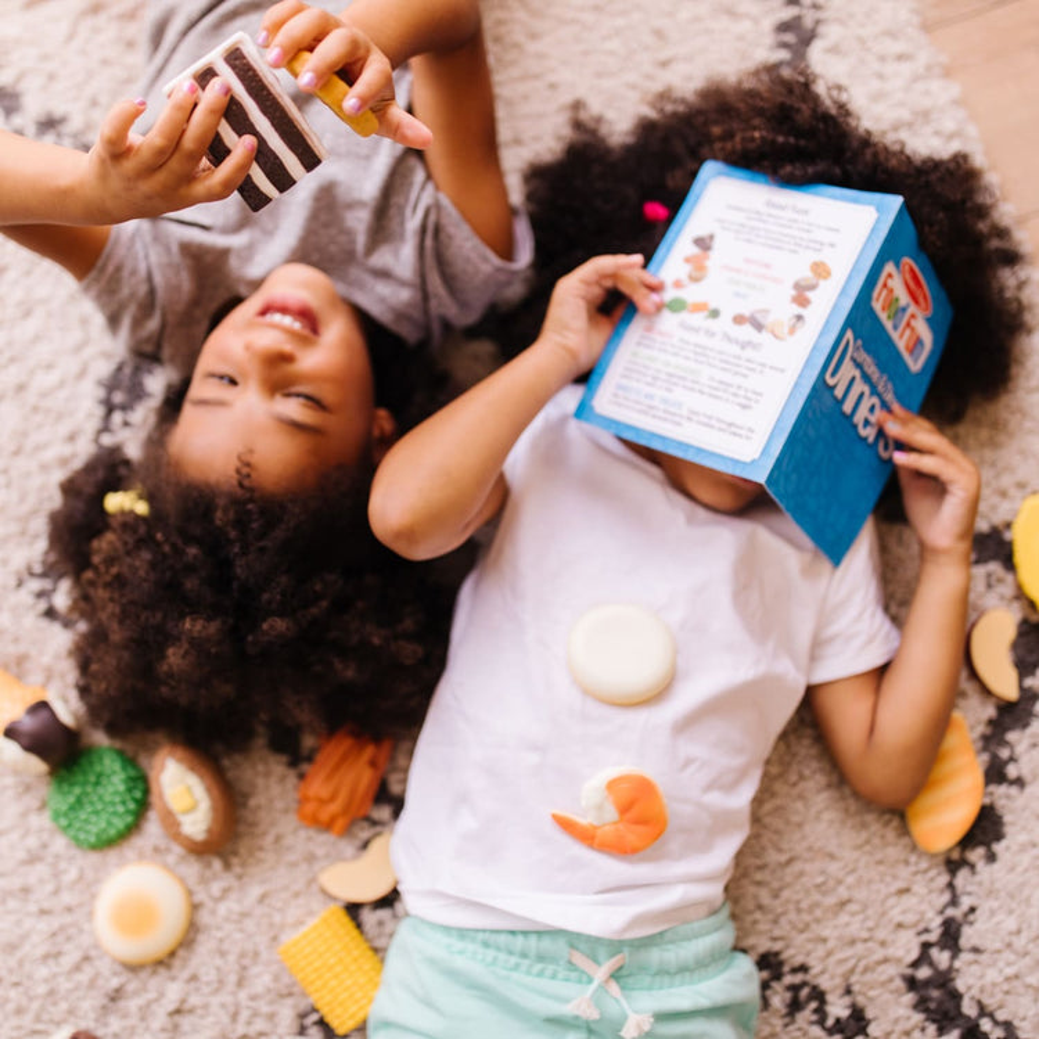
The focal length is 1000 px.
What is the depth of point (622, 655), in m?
0.761
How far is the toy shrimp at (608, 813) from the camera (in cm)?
75.0
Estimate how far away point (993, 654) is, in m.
0.873
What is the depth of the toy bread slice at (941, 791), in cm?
86.5
